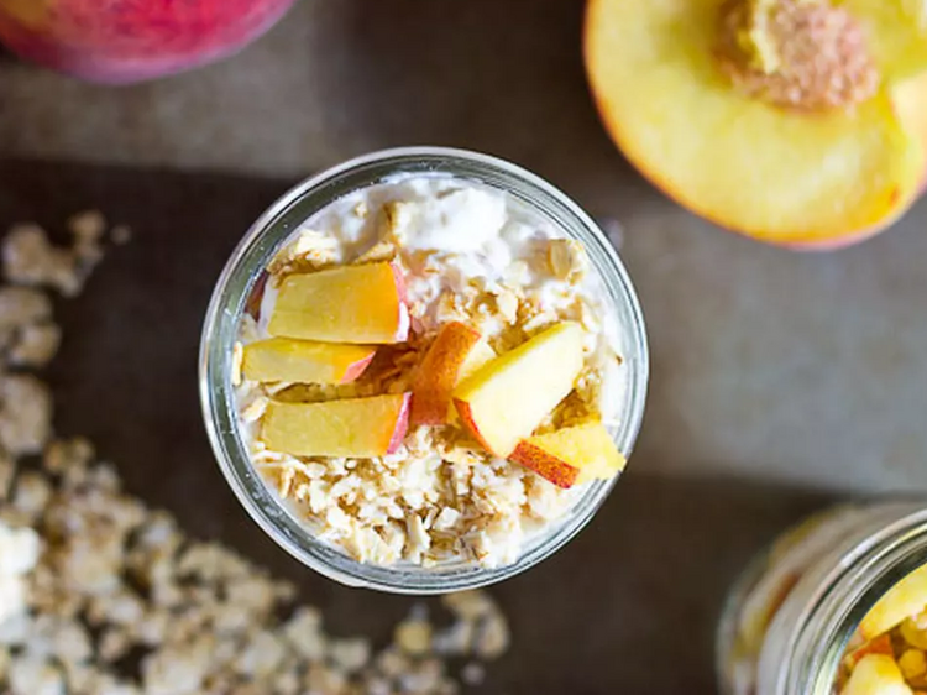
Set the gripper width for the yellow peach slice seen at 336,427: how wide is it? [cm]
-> 1.0 centimetres
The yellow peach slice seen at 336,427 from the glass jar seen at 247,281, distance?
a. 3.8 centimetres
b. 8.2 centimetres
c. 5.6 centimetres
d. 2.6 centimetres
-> a
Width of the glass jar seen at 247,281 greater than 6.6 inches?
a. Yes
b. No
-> b
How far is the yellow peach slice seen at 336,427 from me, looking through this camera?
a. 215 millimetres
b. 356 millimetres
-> b
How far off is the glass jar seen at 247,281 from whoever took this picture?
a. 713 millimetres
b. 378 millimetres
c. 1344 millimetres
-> b
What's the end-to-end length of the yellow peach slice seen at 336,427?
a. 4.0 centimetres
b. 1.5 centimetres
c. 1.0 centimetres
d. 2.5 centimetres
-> d
